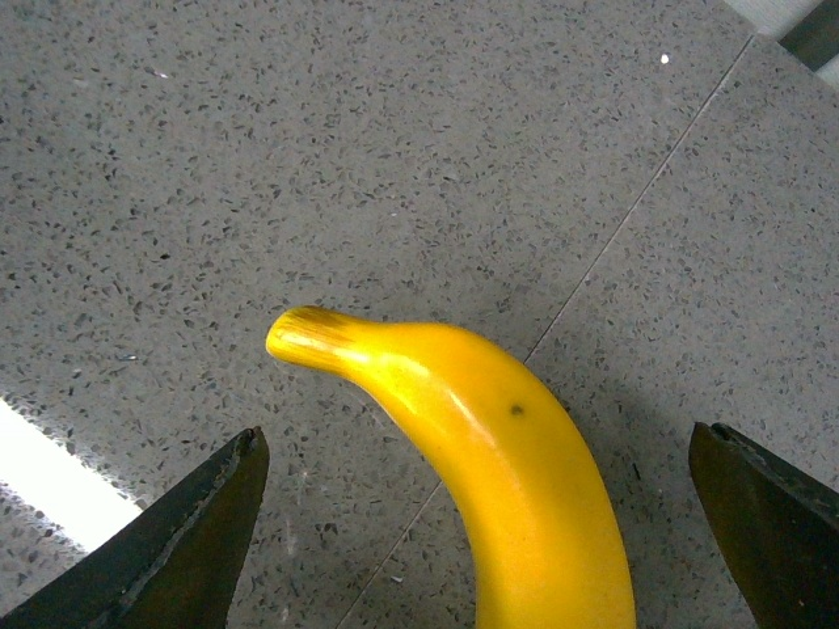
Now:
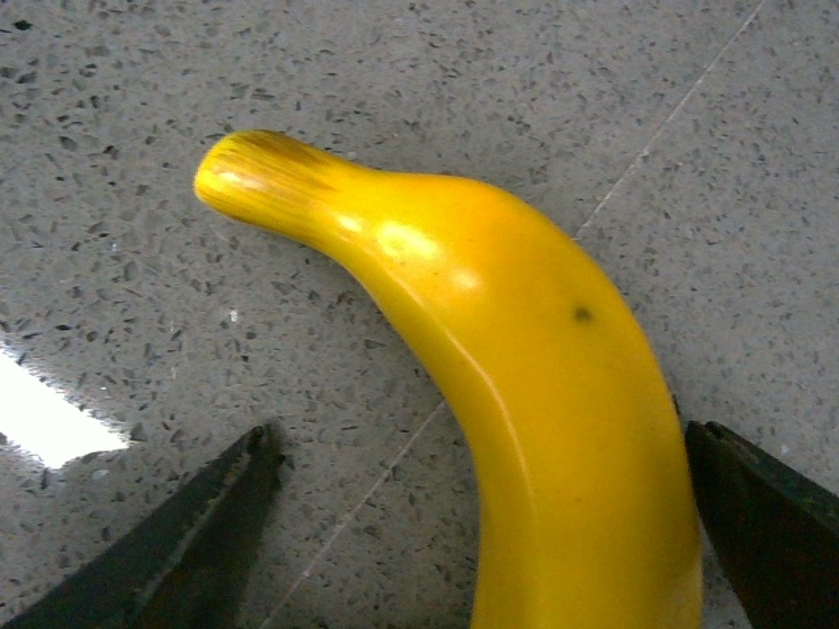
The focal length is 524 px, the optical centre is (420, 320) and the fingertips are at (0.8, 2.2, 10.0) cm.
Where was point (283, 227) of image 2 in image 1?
[321, 366]
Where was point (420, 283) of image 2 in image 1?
[410, 397]
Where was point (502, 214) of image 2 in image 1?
[459, 347]
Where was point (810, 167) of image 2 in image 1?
[732, 270]
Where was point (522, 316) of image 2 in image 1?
[475, 414]
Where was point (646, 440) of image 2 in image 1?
[572, 494]
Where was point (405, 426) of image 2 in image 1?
[416, 498]
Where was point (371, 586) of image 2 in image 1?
[397, 623]
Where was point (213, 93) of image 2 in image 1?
[275, 280]
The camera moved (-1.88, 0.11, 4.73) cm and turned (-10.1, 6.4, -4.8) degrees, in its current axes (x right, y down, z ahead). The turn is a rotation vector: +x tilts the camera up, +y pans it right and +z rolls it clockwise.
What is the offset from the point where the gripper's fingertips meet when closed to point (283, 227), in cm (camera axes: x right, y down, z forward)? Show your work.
Match in image 1: (321, 366)
Lens distortion: small
Without the rotation = (321, 366) rotated by (10.1, -6.4, 4.8) degrees = (259, 262)
Parallax in y = 262 - 227 = 35 px
Pixels from centre = 262 - 320 = -58 px
Depth = (focal length * move down - pixels from centre * move ahead) / parallax = (524 * 0.11 - (-58) * 4.73) / 35 = (57.64 - (-274.34)) / 35 = 331.98 / 35 = 9.5 cm
Right of the camera = (x - centre x) * depth / focal length = (283 - 420) * 9.5 / 524 = -2.5 cm
Down from the camera = (y - centre y) * depth / focal length = (227 - 320) * 9.5 / 524 = -1.7 cm
From the fingertips = (right, down, depth) - fingertips = (-2.5, -1.7, 9.5) - (0.8, 2.2, 10.0) = (-3.3, -3.9, -0.5) cm
Would the fingertips close on that exact spot? no
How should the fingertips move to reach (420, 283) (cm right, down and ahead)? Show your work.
Match in image 1: (410, 397)
Lens distortion: small
Without the rotation = (410, 397) rotated by (10.1, -6.4, 4.8) degrees = (349, 301)
Parallax in x = 349 - 420 = -71 px
Pixels from centre = 349 - 420 = -71 px
Depth = (focal length * move right - pixels from centre * move ahead) / parallax = (524 * (-1.88) - (-71) * 4.73) / (-71) = (-985.12 - (-335.83)) / (-71) = -649.29 / (-71) = 9.1 cm
Right of the camera = (x - centre x) * depth / focal length = (420 - 420) * 9.1 / 524 = 0.0 cm
Down from the camera = (y - centre y) * depth / focal length = (283 - 320) * 9.1 / 524 = -0.6 cm
From the fingertips = (right, down, depth) - fingertips = (0.0, -0.6, 9.1) - (0.8, 2.2, 10.0) = (-0.8, -2.8, -0.9) cm
Would the fingertips close on that exact spot? no
